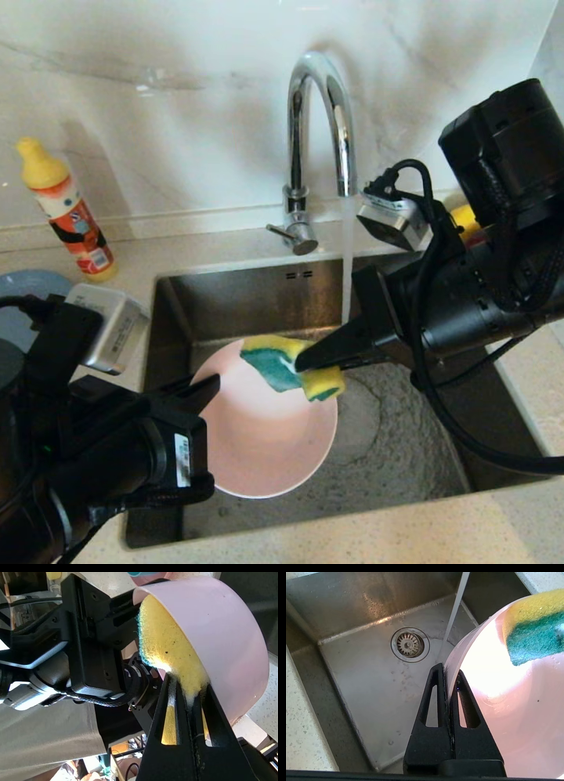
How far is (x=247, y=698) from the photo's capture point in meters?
0.140

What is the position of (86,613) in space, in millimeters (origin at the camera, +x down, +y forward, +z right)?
(-52, 200, -42)

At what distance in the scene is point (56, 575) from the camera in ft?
3.744

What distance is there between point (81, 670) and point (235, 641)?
11.5 cm

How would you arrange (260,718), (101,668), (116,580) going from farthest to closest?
(116,580)
(260,718)
(101,668)

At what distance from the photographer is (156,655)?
12.8cm

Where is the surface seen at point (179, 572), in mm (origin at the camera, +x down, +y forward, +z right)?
(-184, 419, 70)

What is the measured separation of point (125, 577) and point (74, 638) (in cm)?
45.9

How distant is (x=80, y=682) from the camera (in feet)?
0.603

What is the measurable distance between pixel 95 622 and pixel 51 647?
0.128 ft

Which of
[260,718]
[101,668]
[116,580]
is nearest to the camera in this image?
[101,668]

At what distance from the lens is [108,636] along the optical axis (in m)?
0.199

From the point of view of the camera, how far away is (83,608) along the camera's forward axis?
20.0cm

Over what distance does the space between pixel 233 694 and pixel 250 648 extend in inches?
1.08

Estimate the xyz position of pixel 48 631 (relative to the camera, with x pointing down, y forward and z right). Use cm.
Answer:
(-3.5, 19.4, -7.0)

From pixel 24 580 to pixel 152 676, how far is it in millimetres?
958

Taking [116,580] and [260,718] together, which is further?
[116,580]

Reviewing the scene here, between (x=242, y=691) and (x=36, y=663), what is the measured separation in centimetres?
16.6

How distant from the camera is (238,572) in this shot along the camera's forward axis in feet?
1.282

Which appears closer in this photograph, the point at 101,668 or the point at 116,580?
the point at 101,668

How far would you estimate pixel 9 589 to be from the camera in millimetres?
1209

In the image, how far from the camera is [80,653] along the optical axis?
0.187 m
